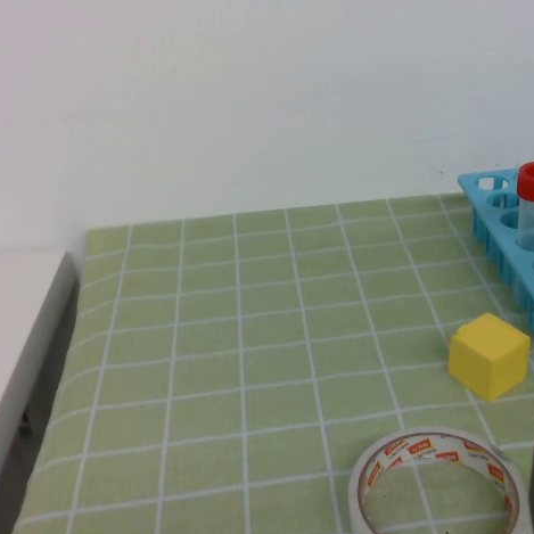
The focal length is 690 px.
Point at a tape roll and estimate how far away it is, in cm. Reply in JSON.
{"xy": [421, 443], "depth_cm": 40.4}
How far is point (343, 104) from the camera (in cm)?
62.9
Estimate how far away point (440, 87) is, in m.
0.628
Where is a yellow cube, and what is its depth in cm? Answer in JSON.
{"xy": [487, 355], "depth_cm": 43.1}
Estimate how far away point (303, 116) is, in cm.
63.2
